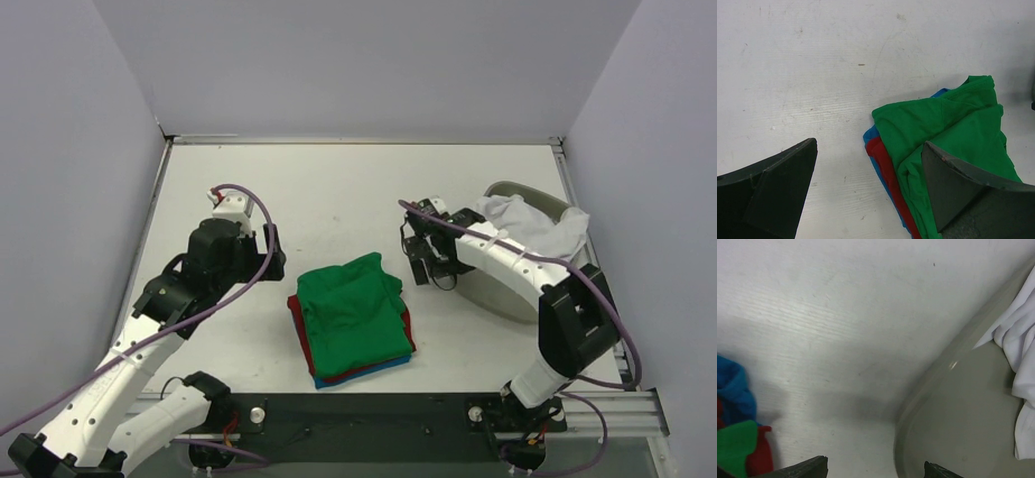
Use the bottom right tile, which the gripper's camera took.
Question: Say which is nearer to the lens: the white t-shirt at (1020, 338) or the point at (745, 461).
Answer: the point at (745, 461)

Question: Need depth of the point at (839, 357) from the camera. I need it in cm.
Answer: Roughly 19.1 centimetres.

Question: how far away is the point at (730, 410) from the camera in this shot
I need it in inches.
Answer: The point at (730, 410) sits about 6.3 inches away.

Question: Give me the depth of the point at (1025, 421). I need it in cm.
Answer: Maybe 22.2 centimetres.

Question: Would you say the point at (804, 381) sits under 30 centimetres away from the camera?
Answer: Yes

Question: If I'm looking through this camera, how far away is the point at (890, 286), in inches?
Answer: I'd estimate 7.4 inches.

